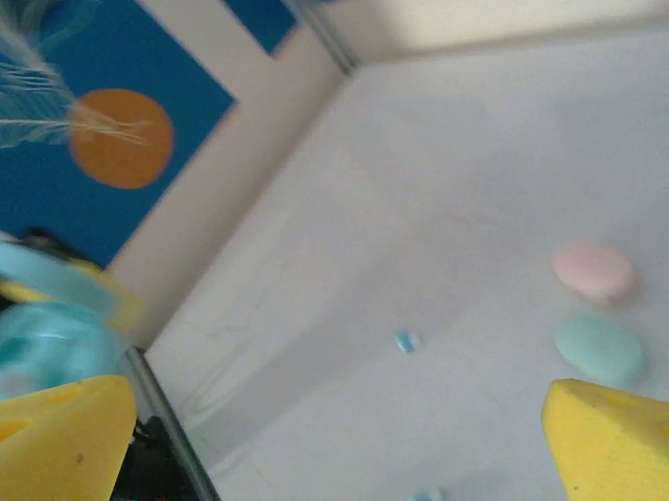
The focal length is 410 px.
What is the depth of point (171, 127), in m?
0.719
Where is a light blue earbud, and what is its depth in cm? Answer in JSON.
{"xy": [407, 340], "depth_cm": 41.6}
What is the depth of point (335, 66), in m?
0.880
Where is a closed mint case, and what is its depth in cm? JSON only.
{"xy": [599, 351], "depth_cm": 29.5}
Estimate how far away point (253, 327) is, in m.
0.592
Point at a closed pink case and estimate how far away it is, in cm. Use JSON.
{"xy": [595, 271], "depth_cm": 32.6}
